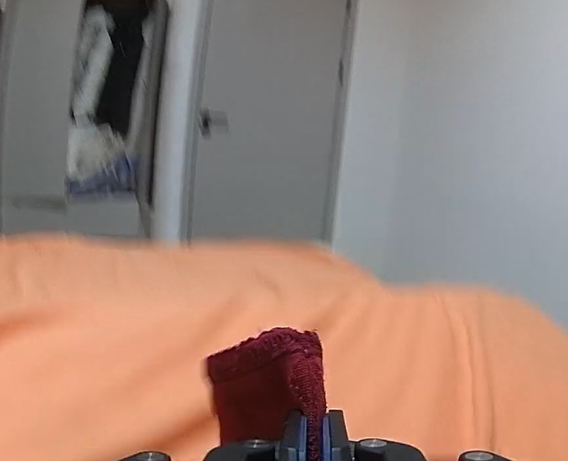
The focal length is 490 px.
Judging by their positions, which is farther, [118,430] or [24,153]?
[24,153]

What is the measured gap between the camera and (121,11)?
2559 millimetres

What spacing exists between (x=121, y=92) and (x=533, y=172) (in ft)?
6.911

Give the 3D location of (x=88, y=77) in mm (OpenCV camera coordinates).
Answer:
(-1083, -884, 2523)

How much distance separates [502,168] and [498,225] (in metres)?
0.249

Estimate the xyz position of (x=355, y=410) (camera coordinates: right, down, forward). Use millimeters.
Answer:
(61, 156, 407)

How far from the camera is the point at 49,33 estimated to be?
7.519ft

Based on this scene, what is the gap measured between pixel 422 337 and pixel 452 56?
2175mm

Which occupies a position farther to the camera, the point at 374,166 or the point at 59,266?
the point at 374,166

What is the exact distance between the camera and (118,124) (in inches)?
101.42

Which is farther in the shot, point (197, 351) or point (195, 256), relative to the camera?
point (195, 256)

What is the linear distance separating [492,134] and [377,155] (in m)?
0.924

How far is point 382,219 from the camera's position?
2953 mm

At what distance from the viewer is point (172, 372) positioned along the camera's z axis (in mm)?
431

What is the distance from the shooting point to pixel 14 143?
2.353m

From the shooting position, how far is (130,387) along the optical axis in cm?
39.2

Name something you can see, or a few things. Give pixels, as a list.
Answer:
- cuff (275, 380)

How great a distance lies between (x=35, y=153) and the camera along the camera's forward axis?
7.857 feet
